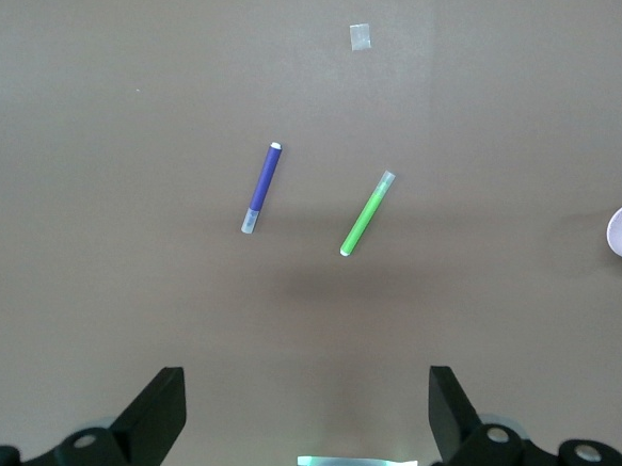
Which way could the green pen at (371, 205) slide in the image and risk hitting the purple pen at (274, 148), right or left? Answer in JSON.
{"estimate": "left"}
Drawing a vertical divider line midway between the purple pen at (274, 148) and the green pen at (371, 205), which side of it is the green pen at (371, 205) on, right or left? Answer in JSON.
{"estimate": "right"}
